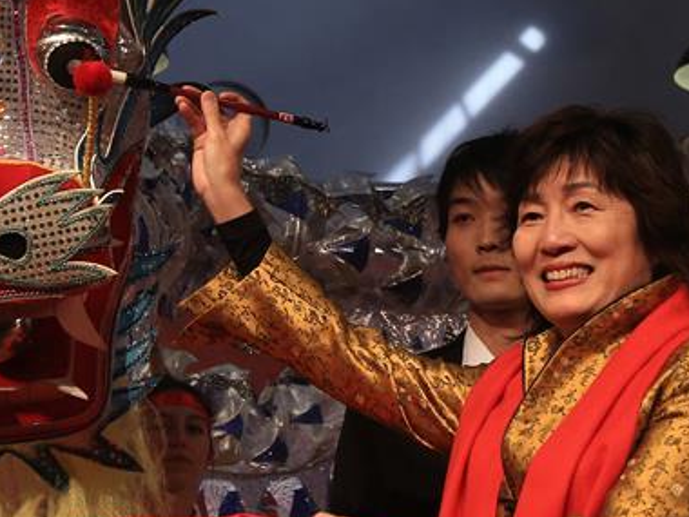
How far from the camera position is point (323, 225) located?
3263 millimetres

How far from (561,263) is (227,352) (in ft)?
11.7

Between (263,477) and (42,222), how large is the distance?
46.6 inches

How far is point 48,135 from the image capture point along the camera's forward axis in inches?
89.5

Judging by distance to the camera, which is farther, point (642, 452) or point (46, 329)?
point (46, 329)

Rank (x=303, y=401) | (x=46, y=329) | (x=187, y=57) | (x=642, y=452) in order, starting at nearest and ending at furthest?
(x=642, y=452) < (x=46, y=329) < (x=303, y=401) < (x=187, y=57)

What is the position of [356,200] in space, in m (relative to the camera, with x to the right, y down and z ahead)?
(0.02, -0.10, 3.29)

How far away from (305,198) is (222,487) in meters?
0.51

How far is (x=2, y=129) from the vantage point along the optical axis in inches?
88.9

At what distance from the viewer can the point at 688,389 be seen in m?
1.85

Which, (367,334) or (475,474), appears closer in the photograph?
(475,474)

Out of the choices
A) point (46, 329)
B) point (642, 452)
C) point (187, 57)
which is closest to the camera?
point (642, 452)

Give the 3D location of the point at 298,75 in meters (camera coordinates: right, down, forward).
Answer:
(-0.20, -0.79, 8.33)

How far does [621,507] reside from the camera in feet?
5.86

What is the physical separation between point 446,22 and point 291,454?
5.39 metres

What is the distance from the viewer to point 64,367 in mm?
2321

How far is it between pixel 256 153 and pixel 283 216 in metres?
4.11

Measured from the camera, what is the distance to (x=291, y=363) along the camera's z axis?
7.90 ft

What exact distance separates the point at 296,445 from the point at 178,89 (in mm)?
1020

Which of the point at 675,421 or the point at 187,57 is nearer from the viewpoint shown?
the point at 675,421

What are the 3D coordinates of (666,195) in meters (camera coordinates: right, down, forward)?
(0.33, -0.07, 2.00)

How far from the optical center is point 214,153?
2.29 meters

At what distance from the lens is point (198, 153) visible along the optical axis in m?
2.31
